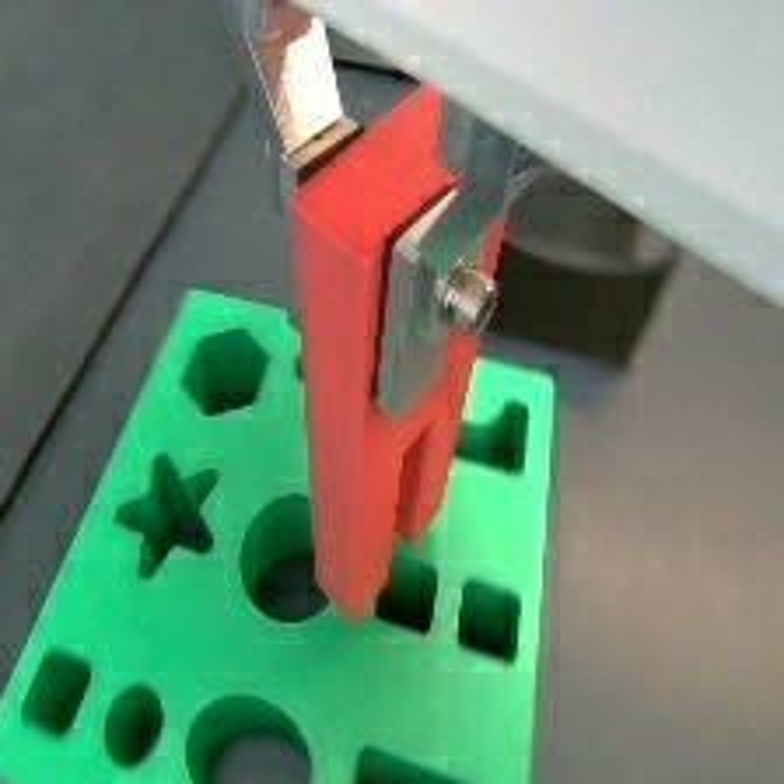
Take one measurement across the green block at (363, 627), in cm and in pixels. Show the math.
True span: about 22.9 cm
Opposite edges: (69, 556), (535, 670)
Span in pixels = sqrt((535 - 69)^2 + (670 - 556)^2) = 480 px
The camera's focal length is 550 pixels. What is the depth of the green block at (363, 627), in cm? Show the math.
Distance = focal length * true span / span in pixels = 550 * 22.9 / 480 = 26.2 cm
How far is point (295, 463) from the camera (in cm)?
29.7
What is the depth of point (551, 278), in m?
0.353
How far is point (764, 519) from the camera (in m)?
0.323
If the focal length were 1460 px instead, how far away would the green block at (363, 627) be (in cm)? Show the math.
Distance = focal length * true span / span in pixels = 1460 * 22.9 / 480 = 69.7 cm
